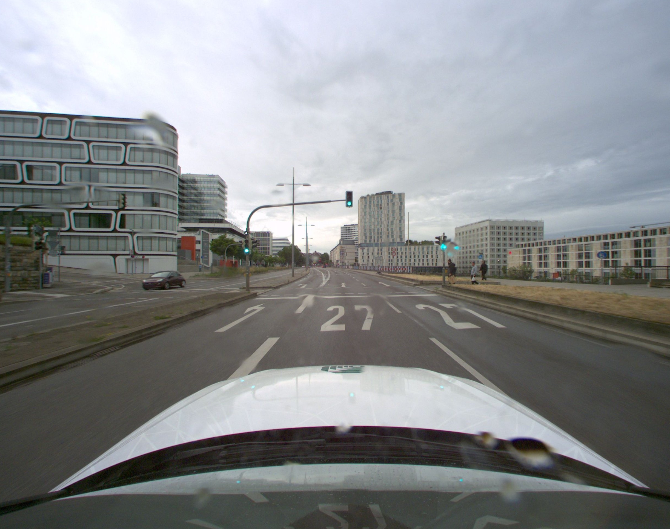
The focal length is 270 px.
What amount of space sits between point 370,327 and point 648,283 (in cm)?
2377

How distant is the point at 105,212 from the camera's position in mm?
42339

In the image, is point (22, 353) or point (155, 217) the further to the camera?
point (155, 217)

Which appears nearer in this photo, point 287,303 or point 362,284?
point 287,303

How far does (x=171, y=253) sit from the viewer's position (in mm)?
44925

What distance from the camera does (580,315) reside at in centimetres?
615

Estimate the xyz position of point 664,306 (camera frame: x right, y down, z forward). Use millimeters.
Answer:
(7448, 945, 5862)

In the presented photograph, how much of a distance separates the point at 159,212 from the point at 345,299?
144ft

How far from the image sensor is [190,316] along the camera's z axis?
27.0 feet

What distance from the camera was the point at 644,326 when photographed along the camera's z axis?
4.84 m

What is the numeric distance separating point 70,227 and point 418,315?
5554 cm

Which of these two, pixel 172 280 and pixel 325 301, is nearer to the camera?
pixel 325 301

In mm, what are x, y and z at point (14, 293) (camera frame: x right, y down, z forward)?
(-19527, 1757, 16553)

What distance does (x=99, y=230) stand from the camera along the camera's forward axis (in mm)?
42273

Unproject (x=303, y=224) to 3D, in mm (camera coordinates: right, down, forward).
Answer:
(-8464, -10538, 71494)

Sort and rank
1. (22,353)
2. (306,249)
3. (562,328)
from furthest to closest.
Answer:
(306,249) → (562,328) → (22,353)

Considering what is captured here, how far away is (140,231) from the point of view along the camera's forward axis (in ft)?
140

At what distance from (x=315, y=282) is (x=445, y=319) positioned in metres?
18.3

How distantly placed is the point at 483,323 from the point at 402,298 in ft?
17.5

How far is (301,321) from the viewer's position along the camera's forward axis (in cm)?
736

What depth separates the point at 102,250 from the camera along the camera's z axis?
4239cm

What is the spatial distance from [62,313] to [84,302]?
4323 millimetres

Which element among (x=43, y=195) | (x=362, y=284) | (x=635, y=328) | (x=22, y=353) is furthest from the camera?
(x=43, y=195)
